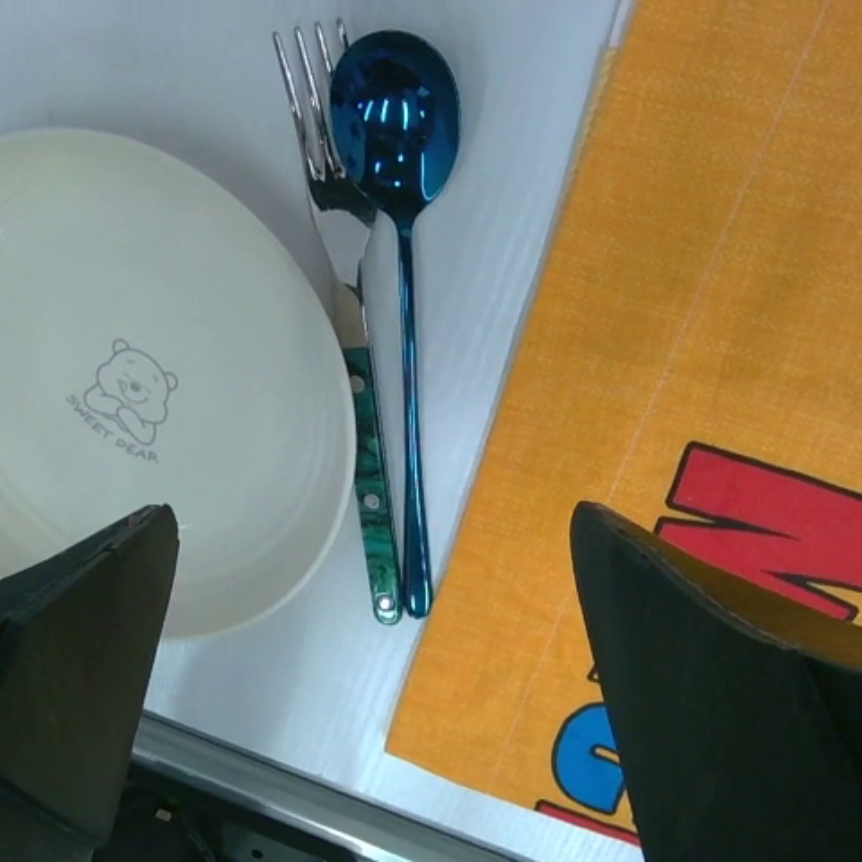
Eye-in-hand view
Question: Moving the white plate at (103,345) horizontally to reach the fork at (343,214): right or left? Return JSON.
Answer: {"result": "right"}

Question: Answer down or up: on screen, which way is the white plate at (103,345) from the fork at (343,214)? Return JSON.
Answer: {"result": "down"}

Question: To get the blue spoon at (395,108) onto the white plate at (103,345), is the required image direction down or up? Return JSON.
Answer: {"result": "down"}

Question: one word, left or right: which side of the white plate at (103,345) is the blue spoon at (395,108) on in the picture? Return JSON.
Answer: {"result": "right"}

